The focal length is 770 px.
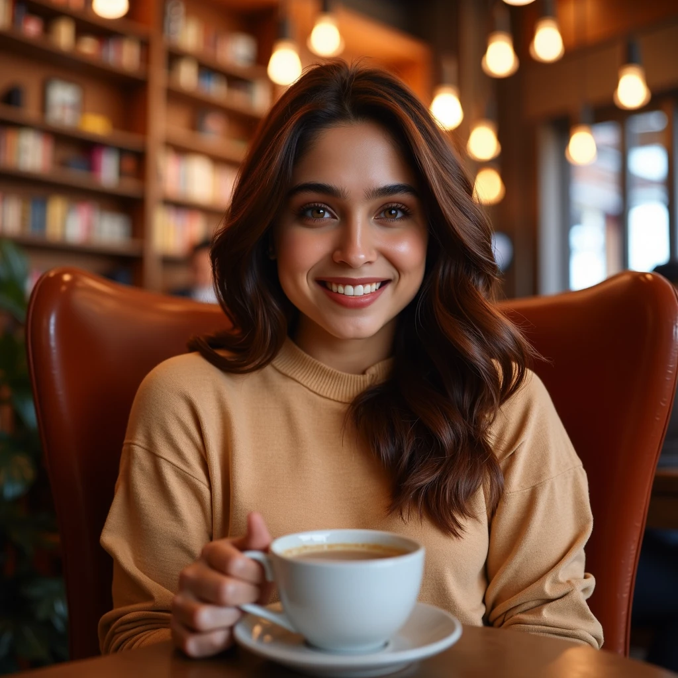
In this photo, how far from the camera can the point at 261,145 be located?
1249mm

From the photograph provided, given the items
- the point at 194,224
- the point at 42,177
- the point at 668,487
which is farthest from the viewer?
the point at 194,224

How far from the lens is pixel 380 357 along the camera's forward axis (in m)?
1.33

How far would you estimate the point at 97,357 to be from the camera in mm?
1312

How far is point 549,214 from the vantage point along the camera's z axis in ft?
19.6

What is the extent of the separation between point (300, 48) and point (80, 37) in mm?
1532

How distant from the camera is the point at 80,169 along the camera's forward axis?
467 cm

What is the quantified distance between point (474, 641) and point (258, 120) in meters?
5.29

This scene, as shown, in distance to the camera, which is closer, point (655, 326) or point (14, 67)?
point (655, 326)

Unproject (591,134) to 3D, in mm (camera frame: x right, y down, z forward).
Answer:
(1276, -1035, 3912)

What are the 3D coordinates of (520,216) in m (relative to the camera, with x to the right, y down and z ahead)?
(1.41, -0.96, 6.04)

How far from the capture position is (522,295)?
6090 millimetres

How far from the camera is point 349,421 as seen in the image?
1.19 m

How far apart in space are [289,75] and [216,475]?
7.44ft

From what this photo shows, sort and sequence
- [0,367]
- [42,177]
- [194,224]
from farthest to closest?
1. [194,224]
2. [42,177]
3. [0,367]

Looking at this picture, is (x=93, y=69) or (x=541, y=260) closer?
(x=93, y=69)

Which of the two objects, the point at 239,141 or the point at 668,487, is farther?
the point at 239,141

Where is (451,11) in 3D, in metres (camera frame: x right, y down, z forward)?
(0.92, -2.70, 6.38)

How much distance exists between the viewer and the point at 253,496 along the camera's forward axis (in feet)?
3.66

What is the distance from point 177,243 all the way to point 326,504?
4.30m

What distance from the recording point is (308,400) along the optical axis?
1225mm

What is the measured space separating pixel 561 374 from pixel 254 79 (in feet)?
15.5

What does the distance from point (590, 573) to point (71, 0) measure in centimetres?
458
